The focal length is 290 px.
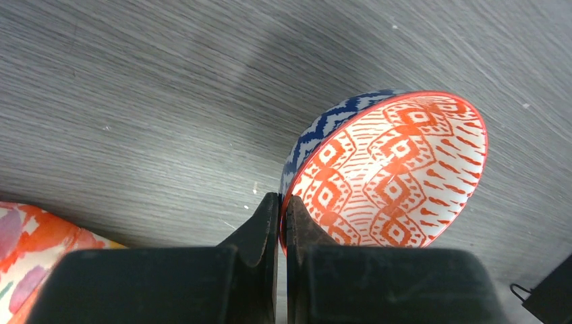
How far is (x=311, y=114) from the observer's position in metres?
0.201

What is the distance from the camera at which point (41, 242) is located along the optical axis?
0.491ft

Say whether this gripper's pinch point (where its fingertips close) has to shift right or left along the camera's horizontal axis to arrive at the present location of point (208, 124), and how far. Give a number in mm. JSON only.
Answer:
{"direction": "left", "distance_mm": 45}

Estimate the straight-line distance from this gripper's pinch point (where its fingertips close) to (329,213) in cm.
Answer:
3.5

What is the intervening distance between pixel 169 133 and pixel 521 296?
68.2cm

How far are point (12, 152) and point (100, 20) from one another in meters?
0.083

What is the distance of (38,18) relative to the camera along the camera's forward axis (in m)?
0.128

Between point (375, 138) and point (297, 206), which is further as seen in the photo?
point (375, 138)

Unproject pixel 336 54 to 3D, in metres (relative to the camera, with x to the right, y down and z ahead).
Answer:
(0.032, -0.070, 0.187)

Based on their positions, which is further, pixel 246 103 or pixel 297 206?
pixel 246 103

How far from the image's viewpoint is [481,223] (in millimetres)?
361

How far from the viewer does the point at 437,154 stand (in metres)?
0.159

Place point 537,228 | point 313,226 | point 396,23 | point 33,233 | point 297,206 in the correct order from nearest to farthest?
point 313,226, point 297,206, point 33,233, point 396,23, point 537,228

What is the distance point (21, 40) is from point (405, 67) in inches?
8.70

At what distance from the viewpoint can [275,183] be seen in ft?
0.718

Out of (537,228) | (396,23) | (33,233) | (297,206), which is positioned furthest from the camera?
(537,228)

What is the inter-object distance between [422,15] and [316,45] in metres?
0.081

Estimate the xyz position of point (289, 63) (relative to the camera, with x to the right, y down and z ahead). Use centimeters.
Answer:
(0.2, -6.2, 17.9)

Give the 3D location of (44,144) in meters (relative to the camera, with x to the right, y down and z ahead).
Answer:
(-0.128, -0.010, 0.152)

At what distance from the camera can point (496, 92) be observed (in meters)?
0.257

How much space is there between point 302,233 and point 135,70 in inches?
4.92

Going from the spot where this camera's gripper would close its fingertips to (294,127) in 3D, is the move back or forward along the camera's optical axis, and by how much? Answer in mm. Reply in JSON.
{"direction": "forward", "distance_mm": 52}

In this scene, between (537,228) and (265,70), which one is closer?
(265,70)

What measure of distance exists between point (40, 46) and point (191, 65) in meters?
0.067

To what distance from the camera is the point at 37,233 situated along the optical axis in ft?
0.494

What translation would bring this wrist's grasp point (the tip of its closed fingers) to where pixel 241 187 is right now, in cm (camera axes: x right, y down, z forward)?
(-3.0, -0.1, 6.0)

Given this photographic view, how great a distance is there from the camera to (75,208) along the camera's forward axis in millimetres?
174
